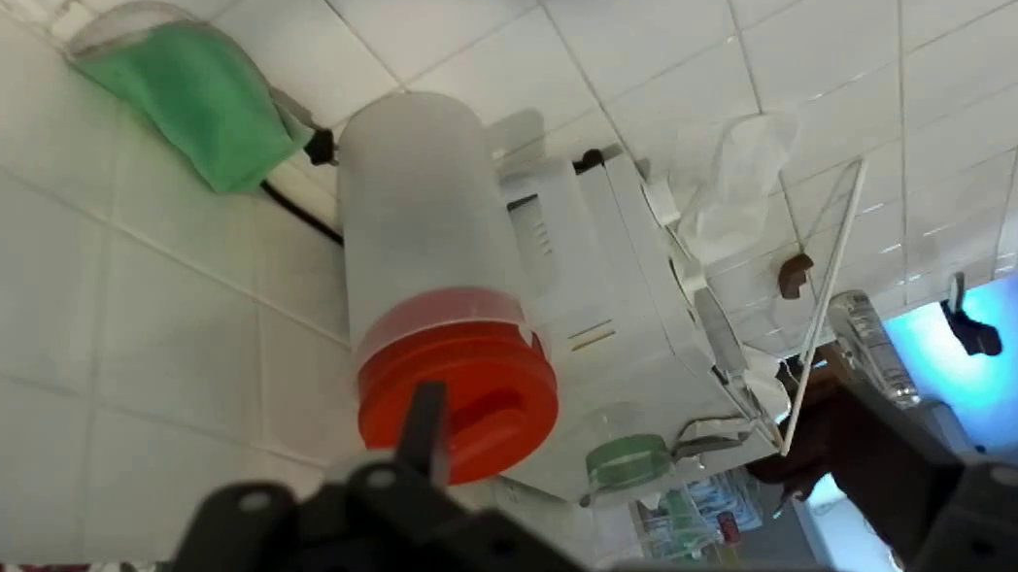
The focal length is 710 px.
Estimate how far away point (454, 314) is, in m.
0.409
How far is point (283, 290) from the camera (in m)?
0.510
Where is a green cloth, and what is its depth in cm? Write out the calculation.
Position in the image: (179, 72)
Opposite edges: (161, 132), (238, 46)
Size in pixels = √((238 − 161)² + (132 − 46)²) = 115 px
Physical size ≈ 7.2 cm
Depth = focal length × physical size ÷ size in pixels = 710 × 7.2 ÷ 115 = 44.5 cm
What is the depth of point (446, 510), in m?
0.104
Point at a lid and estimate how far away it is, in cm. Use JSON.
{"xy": [472, 355], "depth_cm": 38.4}
